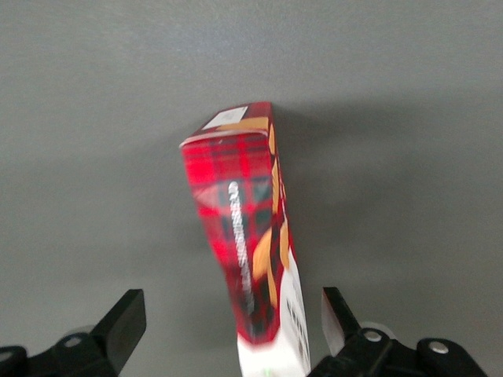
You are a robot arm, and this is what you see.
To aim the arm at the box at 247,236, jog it 0.009 metres right and 0.034 metres up.
